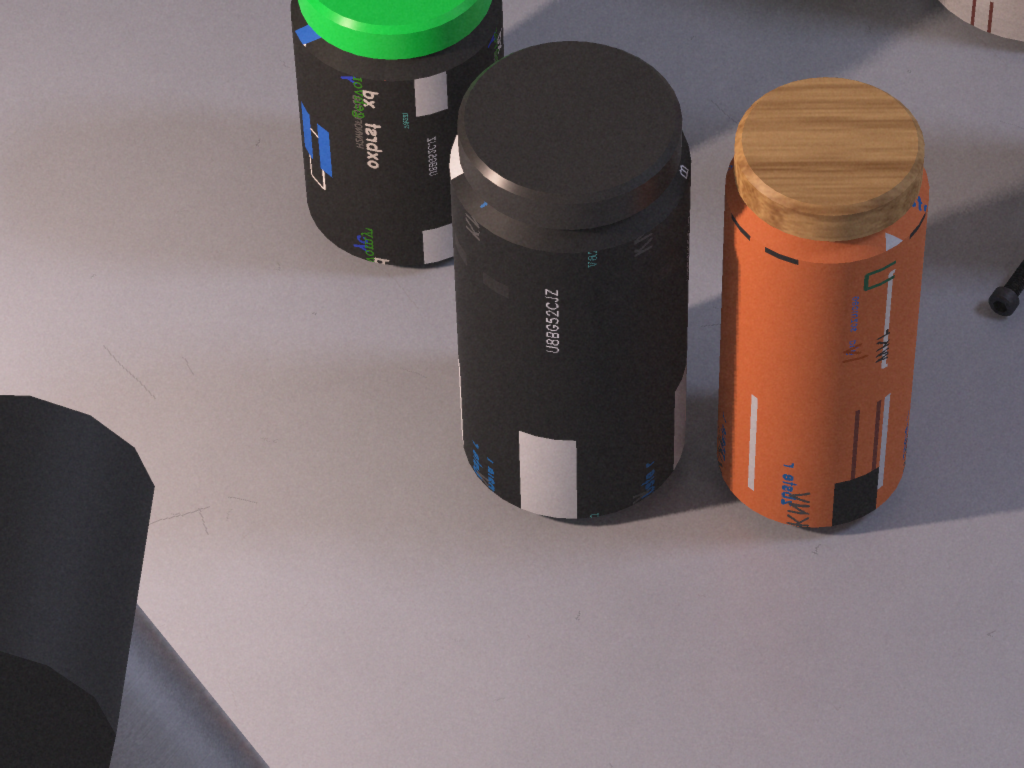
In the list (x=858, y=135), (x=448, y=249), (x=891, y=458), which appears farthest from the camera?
(x=448, y=249)

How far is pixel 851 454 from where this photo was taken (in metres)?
1.229

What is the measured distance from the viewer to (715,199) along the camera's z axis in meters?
1.353

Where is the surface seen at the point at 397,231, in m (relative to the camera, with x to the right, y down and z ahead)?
(-0.038, -0.050, 1.315)

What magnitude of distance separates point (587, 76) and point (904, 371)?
5.35 inches

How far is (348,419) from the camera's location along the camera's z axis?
1.294m

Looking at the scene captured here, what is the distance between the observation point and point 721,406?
1.246 m

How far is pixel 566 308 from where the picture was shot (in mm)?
1181

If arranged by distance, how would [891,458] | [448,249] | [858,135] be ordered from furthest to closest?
[448,249] → [891,458] → [858,135]

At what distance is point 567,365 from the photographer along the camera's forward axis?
1.201 meters

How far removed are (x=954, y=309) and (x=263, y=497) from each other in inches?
9.35

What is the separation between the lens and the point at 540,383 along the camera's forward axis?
3.970 ft

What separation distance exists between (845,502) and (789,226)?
12.6 centimetres

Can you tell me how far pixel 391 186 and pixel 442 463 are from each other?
9.3 centimetres

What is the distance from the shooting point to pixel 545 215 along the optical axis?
115.5 centimetres

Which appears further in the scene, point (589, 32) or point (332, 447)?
point (589, 32)

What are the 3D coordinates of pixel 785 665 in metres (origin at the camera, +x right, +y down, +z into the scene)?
(0.084, 0.086, 1.228)

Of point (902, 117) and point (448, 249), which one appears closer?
point (902, 117)

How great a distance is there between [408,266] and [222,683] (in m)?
0.178

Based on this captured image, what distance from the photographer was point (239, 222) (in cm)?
135.0

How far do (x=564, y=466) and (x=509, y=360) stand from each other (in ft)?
0.157

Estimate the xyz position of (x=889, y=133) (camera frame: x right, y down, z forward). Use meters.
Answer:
(0.110, -0.073, 1.164)
